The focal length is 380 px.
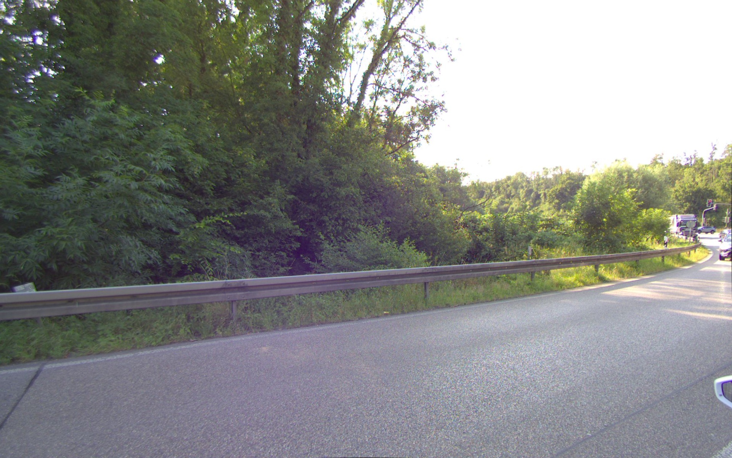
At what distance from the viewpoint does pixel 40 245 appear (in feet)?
16.8

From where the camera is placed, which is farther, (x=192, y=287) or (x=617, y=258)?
(x=617, y=258)

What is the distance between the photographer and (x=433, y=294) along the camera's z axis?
27.2 ft

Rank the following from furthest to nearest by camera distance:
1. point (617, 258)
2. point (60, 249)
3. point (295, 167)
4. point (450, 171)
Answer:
point (450, 171) > point (617, 258) > point (295, 167) > point (60, 249)

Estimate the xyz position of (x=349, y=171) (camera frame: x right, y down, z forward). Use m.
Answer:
(-0.80, -2.38, 15.33)

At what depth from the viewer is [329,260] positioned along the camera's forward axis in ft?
38.5

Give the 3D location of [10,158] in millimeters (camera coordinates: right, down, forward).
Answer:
(-6120, -1206, 6408)

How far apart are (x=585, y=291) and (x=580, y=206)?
1206 cm

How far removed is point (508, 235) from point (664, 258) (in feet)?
24.1

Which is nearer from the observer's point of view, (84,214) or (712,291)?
(84,214)

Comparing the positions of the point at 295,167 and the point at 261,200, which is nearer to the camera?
the point at 261,200

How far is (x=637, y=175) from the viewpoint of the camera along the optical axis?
140 ft

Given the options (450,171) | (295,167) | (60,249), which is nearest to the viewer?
(60,249)

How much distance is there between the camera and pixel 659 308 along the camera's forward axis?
7.29 m

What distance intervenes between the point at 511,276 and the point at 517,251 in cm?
906

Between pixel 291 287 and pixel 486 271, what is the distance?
491 cm

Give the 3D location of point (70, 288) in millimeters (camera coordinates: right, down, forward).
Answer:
(-4470, 812, 5618)

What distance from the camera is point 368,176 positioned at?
60.1 feet

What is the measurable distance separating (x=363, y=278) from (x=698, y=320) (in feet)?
18.7

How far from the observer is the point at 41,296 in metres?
4.53

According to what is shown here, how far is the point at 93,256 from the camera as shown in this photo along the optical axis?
582cm

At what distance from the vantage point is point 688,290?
9.62 m

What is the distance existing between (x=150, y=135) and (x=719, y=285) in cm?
1513
